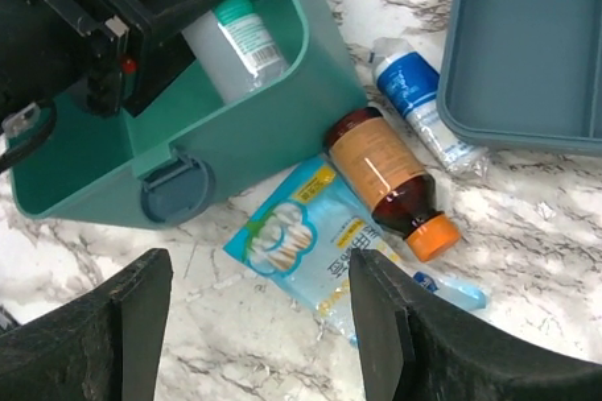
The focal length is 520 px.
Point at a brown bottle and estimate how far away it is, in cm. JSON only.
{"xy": [376, 162], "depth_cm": 31.1}
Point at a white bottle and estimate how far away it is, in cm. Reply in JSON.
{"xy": [235, 50], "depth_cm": 28.6}
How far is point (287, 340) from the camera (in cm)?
36.4
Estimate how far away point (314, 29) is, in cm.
25.9
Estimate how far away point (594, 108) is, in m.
0.265
